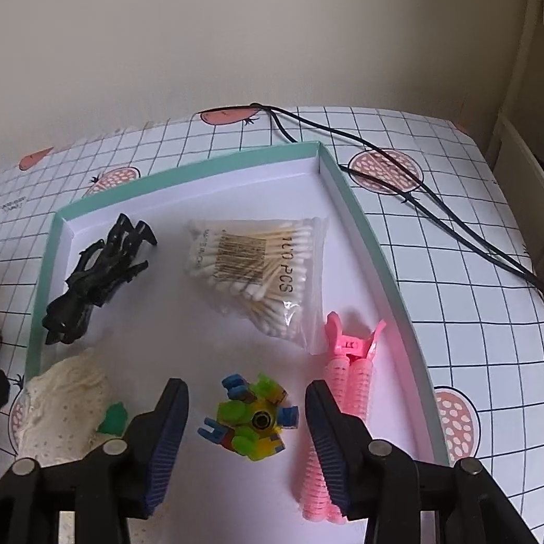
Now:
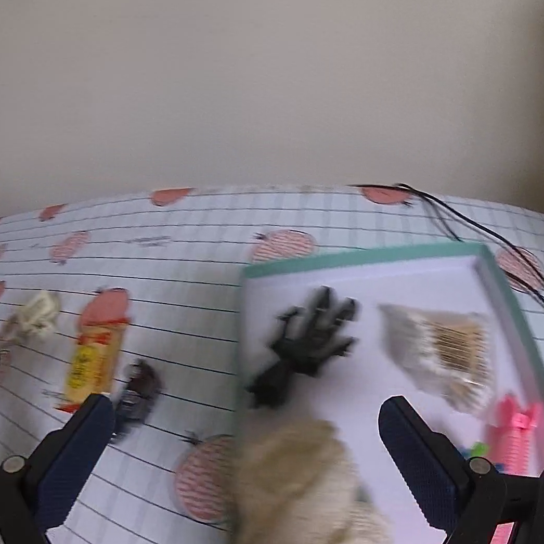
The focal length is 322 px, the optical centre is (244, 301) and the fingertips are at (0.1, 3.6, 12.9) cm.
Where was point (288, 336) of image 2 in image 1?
[84, 269]
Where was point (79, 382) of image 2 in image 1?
out of view
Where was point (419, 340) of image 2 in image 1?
[199, 253]
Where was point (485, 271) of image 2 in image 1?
[325, 173]
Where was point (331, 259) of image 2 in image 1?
[141, 185]
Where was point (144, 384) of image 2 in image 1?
out of view
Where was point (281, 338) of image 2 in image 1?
[76, 272]
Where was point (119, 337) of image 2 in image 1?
out of view
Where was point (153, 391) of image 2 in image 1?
out of view
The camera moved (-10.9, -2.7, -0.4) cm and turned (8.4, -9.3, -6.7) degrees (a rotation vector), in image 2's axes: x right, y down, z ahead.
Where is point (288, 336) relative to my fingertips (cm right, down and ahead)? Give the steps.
Same point in image 1: (84, 269)
Lens distortion: too large to triangulate
Estimated depth: about 23.1 cm
Right of the camera = (x - centre x) * depth / focal length = (288 - 244) * 23.1 / 322 = 3.2 cm
Down from the camera = (y - centre y) * depth / focal length = (336 - 301) * 23.1 / 322 = 2.5 cm
Offset = (right, down, depth) - fingertips = (3.2, 2.5, 23.1) - (0.1, 3.6, 12.9) = (3.1, -1.1, 10.2) cm
Between the fingers? no
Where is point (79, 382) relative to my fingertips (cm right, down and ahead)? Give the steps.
Same point in image 1: out of view, so can't triangulate
Estimated depth: about 24.1 cm
Right of the camera: about -13.9 cm
Down from the camera: about 6.9 cm
Offset = (right, down, depth) - fingertips = (-13.9, 6.9, 24.1) - (0.1, 3.6, 12.9) = (-14.0, 3.3, 11.2) cm
Between the fingers? no
